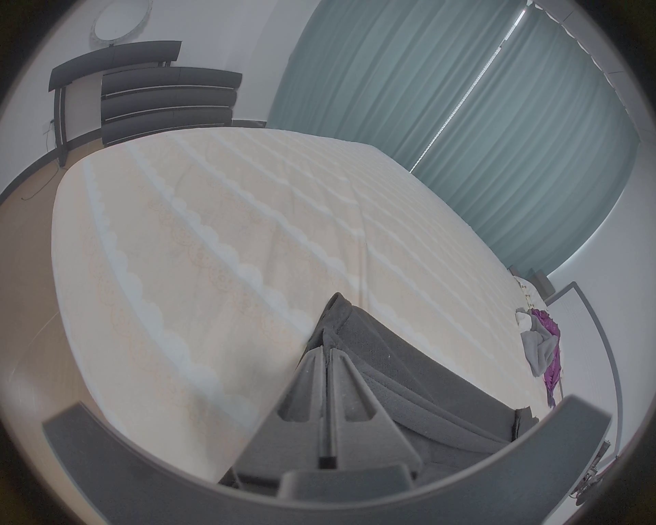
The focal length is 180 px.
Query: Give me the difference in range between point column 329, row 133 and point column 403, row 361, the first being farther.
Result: Approximately 1363 millimetres.
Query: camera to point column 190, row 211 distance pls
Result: Approximately 148 millimetres.
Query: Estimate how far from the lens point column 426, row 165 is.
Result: Approximately 1226 millimetres.
